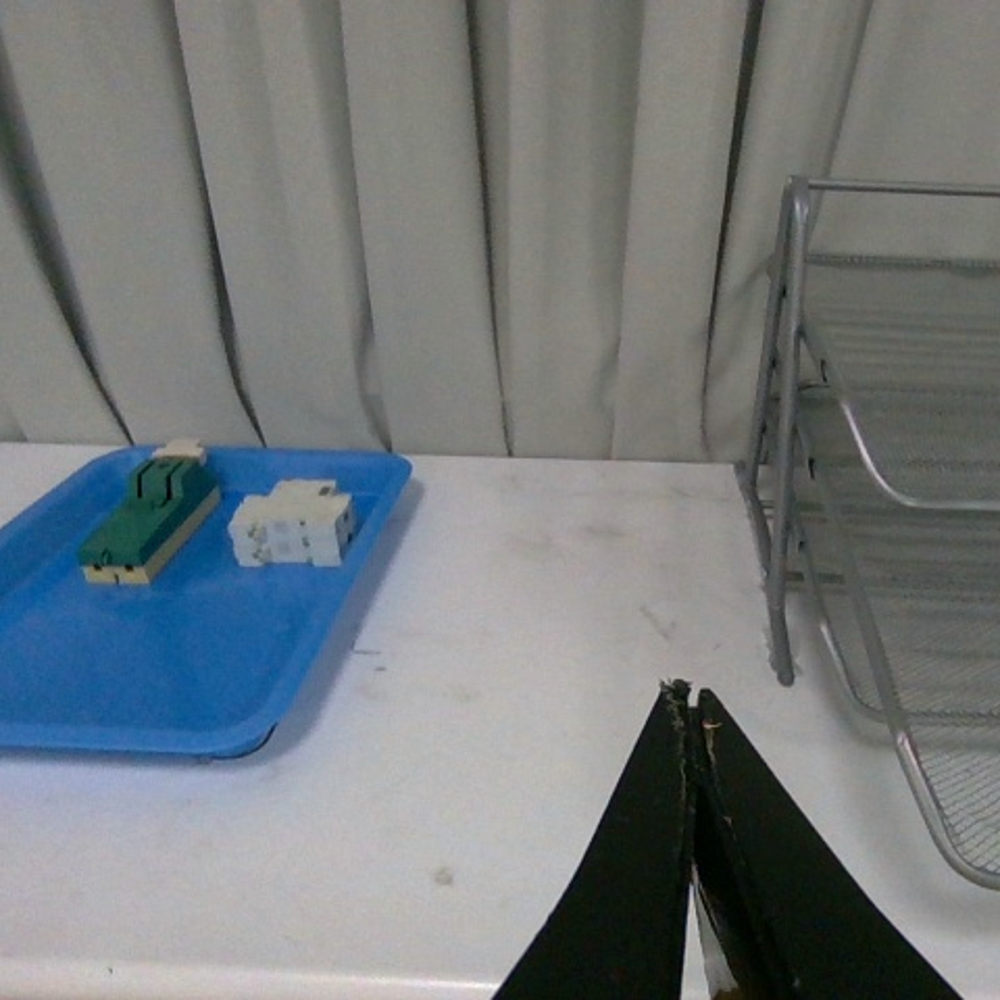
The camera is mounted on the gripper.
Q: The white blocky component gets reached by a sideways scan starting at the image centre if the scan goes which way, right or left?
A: left
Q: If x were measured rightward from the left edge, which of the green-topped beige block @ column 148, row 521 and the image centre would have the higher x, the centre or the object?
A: the centre
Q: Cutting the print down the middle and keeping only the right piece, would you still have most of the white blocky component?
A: no
